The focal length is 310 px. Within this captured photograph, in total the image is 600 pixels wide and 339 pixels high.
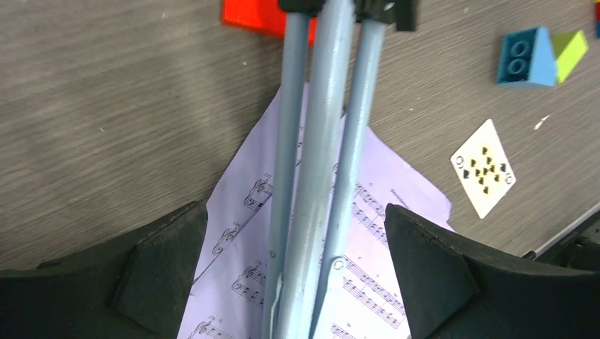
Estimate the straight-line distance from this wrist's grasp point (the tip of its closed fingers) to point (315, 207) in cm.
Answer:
1.2

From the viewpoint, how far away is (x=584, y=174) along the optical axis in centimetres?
39.0

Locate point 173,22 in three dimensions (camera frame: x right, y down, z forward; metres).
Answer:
(-0.077, -0.090, 0.185)

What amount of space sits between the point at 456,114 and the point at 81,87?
0.969 feet

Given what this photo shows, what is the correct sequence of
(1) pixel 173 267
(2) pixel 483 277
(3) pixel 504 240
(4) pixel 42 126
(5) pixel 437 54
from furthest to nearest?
(3) pixel 504 240 → (5) pixel 437 54 → (4) pixel 42 126 → (1) pixel 173 267 → (2) pixel 483 277

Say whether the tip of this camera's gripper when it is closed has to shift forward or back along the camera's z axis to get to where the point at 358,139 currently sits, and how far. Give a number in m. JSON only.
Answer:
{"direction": "forward", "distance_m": 0.025}

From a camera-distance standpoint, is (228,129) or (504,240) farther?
(504,240)

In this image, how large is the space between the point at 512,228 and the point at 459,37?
8.93 inches

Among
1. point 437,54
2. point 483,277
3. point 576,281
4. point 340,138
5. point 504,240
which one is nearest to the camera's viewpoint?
point 576,281

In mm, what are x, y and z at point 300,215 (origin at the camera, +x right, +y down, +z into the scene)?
(0, 23, 157)

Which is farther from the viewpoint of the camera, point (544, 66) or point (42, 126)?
point (544, 66)

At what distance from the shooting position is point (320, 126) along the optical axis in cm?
14.1

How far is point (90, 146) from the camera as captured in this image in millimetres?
179

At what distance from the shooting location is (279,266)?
0.614 feet

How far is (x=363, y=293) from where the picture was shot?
275mm

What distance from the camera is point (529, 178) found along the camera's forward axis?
346 mm

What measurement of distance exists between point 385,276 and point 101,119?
0.256 m

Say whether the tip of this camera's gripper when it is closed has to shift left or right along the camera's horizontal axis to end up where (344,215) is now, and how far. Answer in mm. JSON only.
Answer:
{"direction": "right", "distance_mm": 30}

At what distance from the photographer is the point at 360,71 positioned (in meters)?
0.163

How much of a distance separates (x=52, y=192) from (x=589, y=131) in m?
0.546

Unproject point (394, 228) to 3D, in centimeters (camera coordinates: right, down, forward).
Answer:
(4.1, 2.6, 13.4)

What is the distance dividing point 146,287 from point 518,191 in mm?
386

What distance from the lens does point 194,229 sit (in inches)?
5.23

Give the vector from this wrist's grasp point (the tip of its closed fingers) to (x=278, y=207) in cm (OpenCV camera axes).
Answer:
(-0.9, 0.3, 2.7)

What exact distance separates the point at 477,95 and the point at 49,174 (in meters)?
0.346

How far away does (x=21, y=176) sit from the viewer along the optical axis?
0.169 metres

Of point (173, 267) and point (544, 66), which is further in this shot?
point (544, 66)
